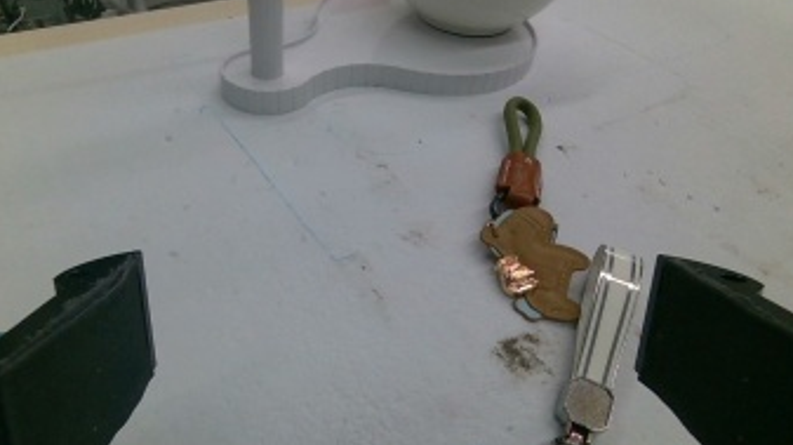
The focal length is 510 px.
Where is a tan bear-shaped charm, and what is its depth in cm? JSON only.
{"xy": [518, 236], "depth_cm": 23.6}
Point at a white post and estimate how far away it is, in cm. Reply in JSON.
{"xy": [269, 17], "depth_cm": 29.1}
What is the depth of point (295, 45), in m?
0.349
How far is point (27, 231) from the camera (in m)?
0.232
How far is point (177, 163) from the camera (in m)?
0.272
